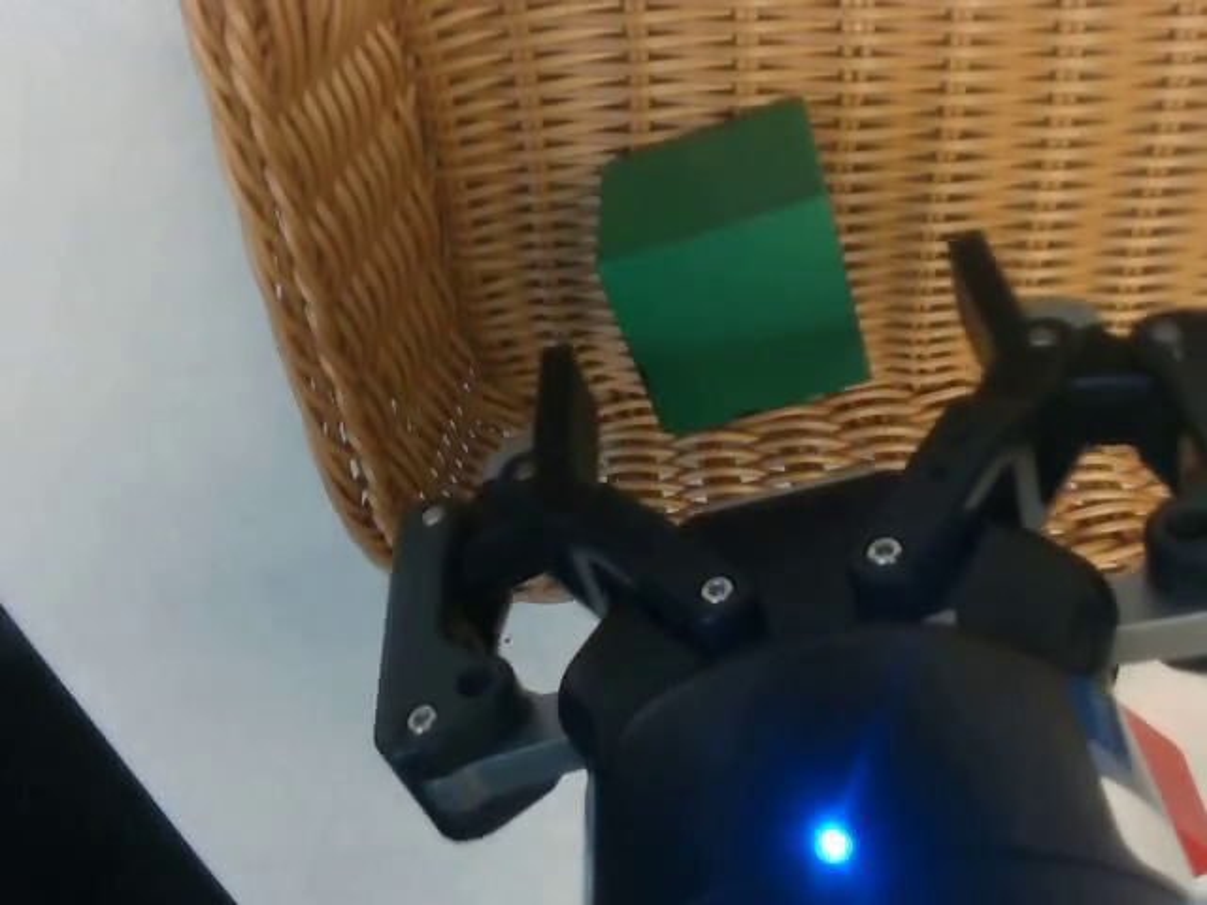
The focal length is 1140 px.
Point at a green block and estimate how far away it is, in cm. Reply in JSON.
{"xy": [723, 274], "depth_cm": 24.8}
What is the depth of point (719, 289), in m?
0.25
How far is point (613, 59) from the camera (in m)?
0.27
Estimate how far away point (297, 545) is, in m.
0.40
